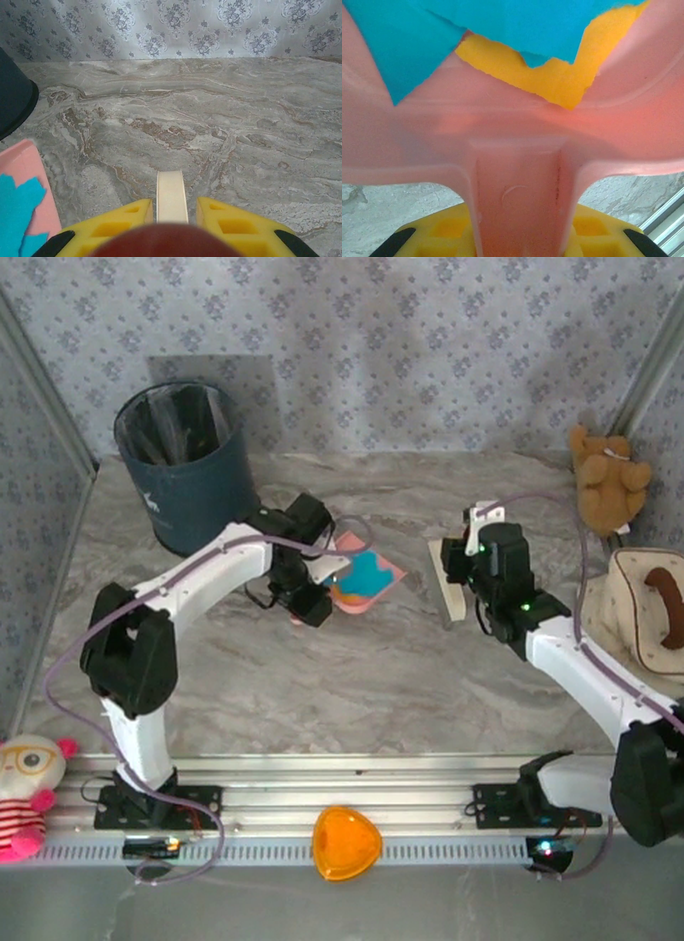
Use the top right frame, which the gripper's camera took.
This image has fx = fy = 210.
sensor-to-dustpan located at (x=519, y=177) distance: 2 inches
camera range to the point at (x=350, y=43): 3 inches
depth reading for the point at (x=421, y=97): 3 inches
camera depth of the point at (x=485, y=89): 3 inches
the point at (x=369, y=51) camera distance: 3 inches
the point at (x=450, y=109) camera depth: 3 inches
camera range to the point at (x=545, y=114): 3 inches
